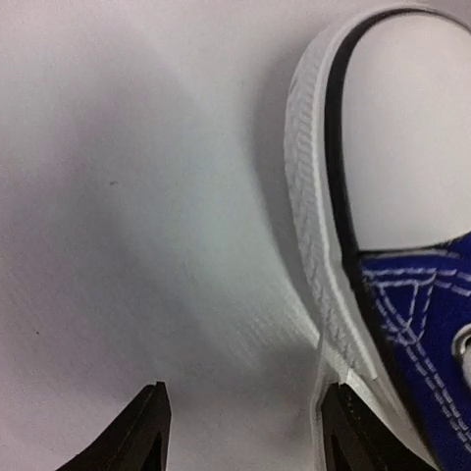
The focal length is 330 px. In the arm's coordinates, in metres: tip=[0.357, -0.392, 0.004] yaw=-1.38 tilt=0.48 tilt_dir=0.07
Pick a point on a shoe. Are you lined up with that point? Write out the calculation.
Shoe: at (430, 179)
Spot straight below the gripper: (251, 397)
Gap right in the picture: about 0.060 m
Gap up in the picture: about 0.069 m
Picture right, in the arm's axes = (cos(yaw), sin(yaw)) = (cos(-1.38), sin(-1.38)) = (0.190, -0.982)
Picture up, in the arm's axes = (-sin(yaw), cos(yaw)) = (0.982, 0.190)
Move = gap right * picture right + gap up * picture up = 0.060 * (0.190, -0.982) + 0.069 * (0.982, 0.190) = (0.079, -0.046) m
New position = tip + move = (0.357, -0.392) + (0.079, -0.046) = (0.436, -0.438) m
Length of the move = sqrt(0.079^2 + (-0.046)^2) = 0.091 m
Lined up (within 0.02 m)? 0.091 >= 0.02, so no
